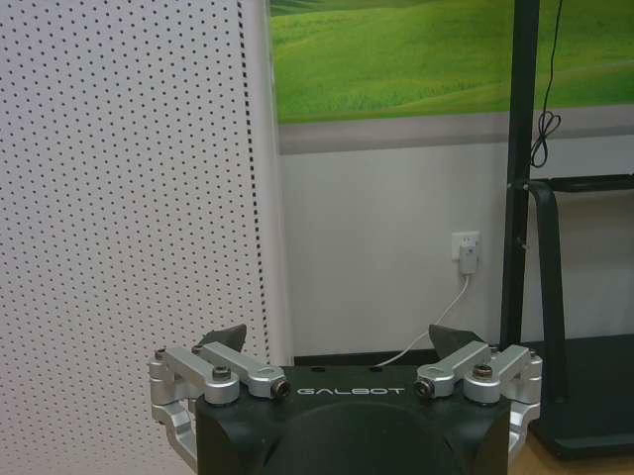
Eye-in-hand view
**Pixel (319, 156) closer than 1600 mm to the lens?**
Yes.

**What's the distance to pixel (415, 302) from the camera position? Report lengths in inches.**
47.8 in.

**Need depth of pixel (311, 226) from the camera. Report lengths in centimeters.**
116.0 cm.

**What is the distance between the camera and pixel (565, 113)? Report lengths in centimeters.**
110.1 cm.

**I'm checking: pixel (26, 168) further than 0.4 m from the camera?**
Yes.

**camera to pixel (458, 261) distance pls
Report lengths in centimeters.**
118.4 cm.

